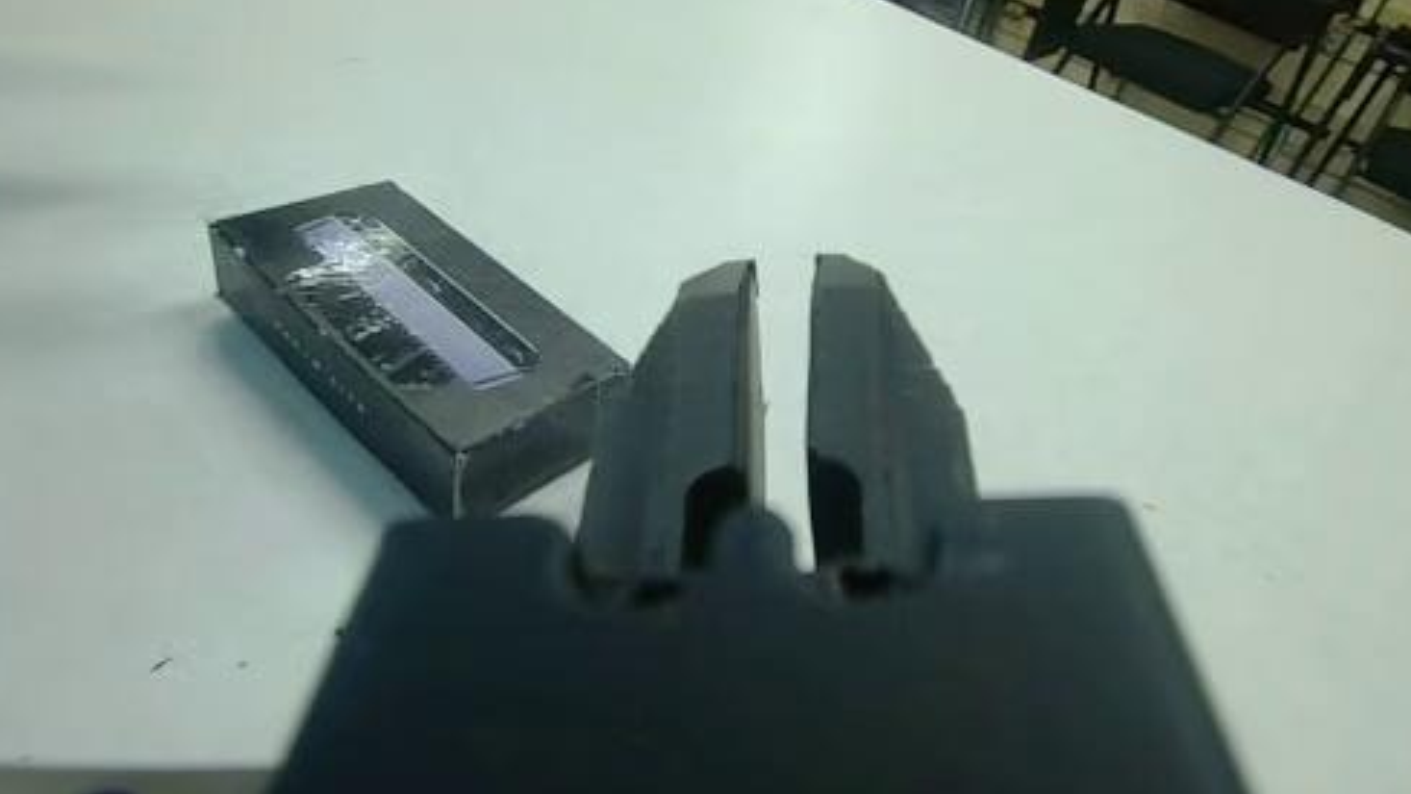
The real-world width of the box located at 440,359 is close to 6.3 cm.
By my estimate, the box located at 440,359 is 22.1 cm from the camera.
